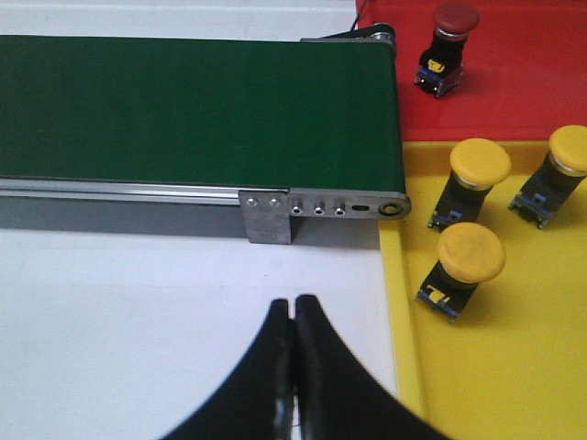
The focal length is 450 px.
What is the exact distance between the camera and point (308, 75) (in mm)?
353

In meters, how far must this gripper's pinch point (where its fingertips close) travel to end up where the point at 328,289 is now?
0.22

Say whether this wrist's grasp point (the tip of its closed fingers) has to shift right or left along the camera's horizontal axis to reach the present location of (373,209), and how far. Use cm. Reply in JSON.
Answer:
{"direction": "right", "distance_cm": 5.3}

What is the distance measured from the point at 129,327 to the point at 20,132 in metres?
0.16

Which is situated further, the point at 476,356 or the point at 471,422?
the point at 476,356

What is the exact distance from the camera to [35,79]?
0.36 m

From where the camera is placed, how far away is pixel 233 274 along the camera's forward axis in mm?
344

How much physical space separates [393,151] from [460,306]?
111mm

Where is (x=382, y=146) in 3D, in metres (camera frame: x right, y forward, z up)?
(0.064, 0.315, 0.044)

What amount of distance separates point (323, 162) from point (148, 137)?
127mm

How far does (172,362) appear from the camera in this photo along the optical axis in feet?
1.02

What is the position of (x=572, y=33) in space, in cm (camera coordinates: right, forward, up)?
(29.4, 47.3, 18.3)

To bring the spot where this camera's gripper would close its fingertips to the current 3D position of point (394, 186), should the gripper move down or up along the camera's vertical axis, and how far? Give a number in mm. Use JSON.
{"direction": "up", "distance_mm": 47}

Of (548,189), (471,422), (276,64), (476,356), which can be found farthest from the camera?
(276,64)

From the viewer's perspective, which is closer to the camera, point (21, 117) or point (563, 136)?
point (563, 136)

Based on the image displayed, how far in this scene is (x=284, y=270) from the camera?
13.61 inches

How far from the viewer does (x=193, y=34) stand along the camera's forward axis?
0.50 m

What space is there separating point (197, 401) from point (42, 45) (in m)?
0.31

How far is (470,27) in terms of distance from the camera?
371mm

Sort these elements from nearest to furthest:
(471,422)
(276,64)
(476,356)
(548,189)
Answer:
(471,422)
(476,356)
(548,189)
(276,64)

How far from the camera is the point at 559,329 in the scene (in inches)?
12.15

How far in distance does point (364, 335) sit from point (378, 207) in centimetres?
9.1

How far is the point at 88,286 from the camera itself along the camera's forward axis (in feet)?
1.12

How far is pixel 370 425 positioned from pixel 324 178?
24.5cm

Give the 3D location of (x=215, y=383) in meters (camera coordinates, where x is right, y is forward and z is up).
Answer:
(-0.050, 0.302, -0.116)

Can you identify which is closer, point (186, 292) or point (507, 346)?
point (507, 346)

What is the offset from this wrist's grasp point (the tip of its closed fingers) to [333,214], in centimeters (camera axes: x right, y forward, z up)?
(2.6, 19.1, 2.8)
